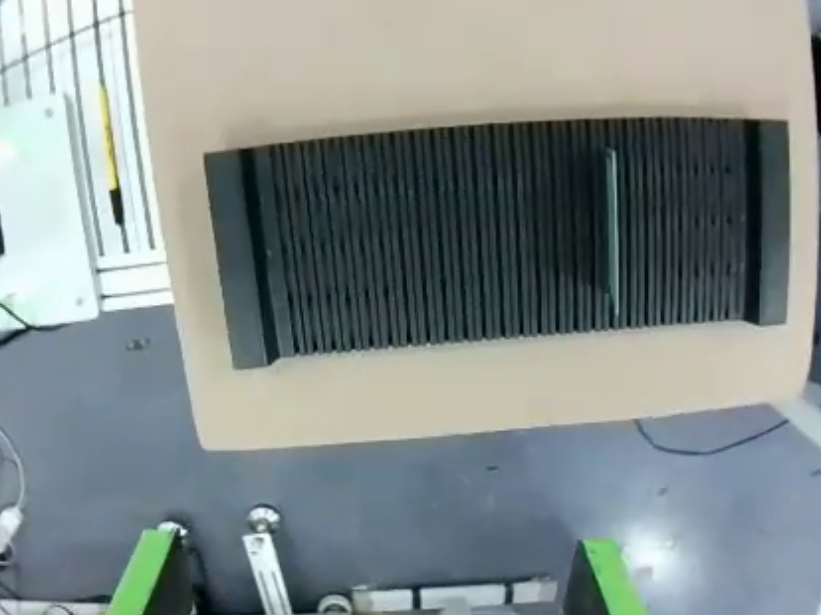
> How wide does the black slotted rack measure? No need to be exact.
7 inches
